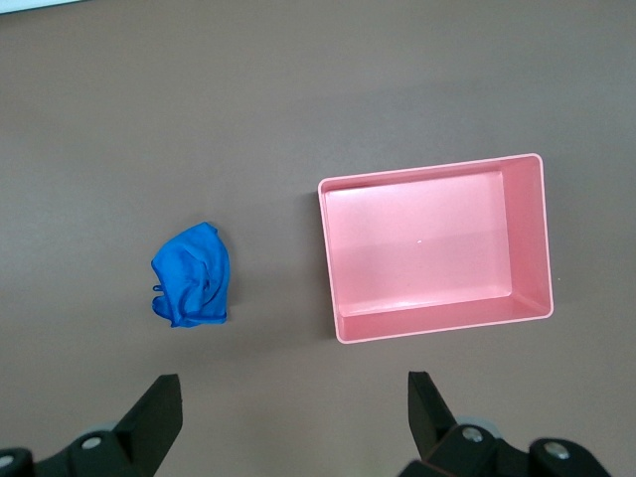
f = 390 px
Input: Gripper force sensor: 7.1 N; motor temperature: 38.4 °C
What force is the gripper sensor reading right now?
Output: The gripper force sensor reads 7.1 N.
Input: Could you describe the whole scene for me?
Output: The view looks down on a smooth grey surface with a bunched-up bright blue piece of fabric on the left and an open pink bin on the right. Two black mechanical parts with round metallic fasteners poke in along the bottom edge.
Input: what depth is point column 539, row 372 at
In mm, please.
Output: approximately 665 mm
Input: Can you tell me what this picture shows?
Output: A crumpled blue cloth and an empty pink rectangular bin sit on a plain grey surface, with black gripper parts at the bottom edge.
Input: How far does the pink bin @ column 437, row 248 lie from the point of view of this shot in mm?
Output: approximately 643 mm
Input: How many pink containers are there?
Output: Just one.
